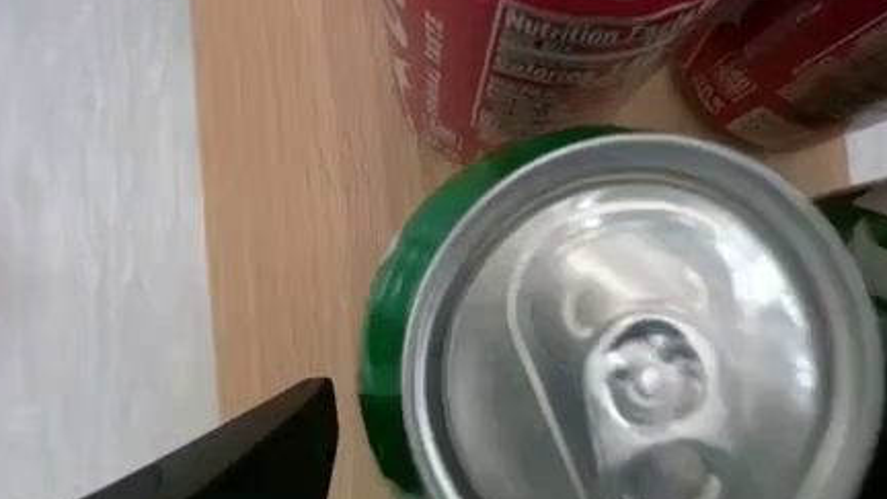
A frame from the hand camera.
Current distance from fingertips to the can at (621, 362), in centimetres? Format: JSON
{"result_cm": 3.8}
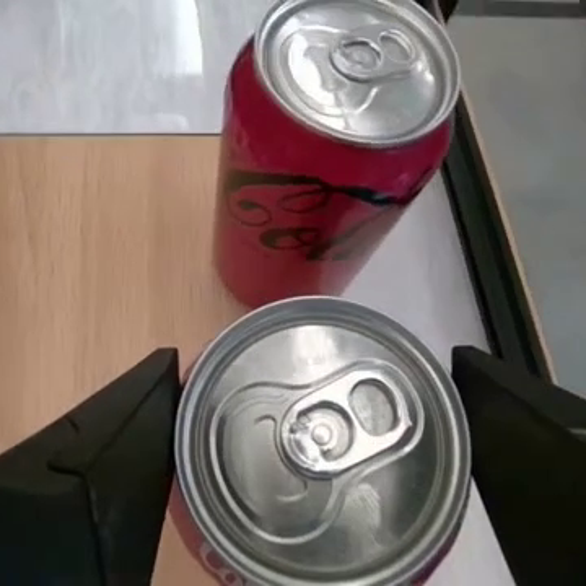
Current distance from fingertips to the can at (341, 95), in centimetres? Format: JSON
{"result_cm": 7.3}
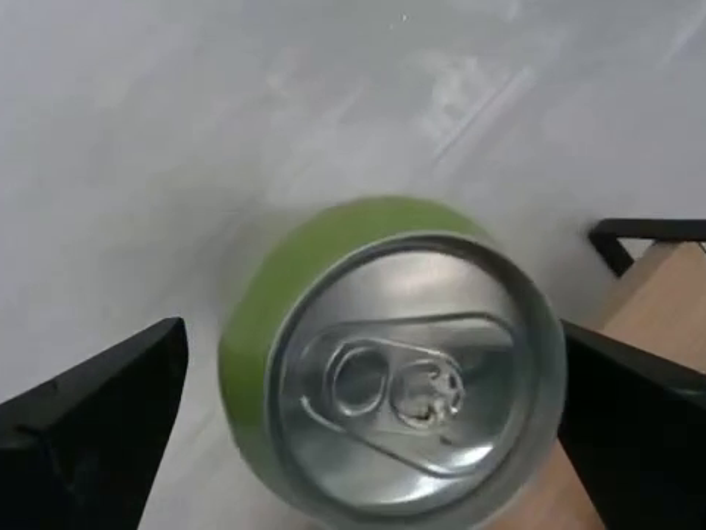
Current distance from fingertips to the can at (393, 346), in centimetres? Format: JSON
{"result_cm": 2.6}
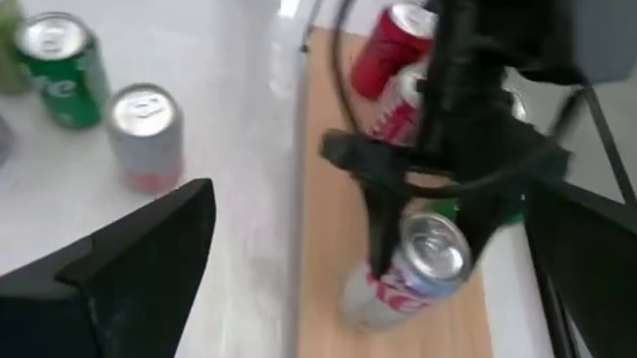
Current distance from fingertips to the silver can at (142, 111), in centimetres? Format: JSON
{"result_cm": 31.7}
